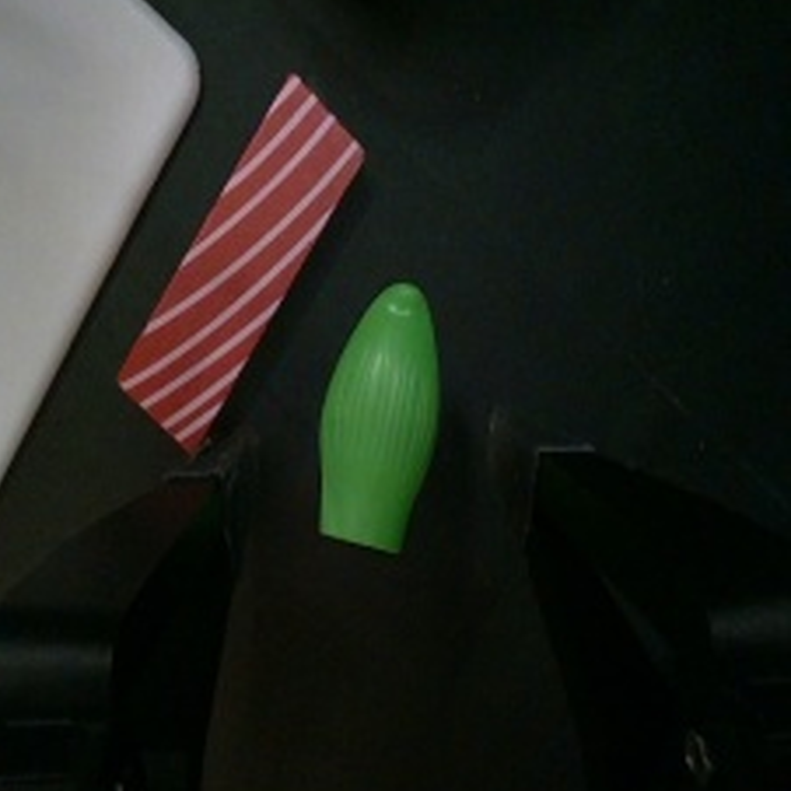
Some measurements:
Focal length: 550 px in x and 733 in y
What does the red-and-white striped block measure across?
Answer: 1.0 inches
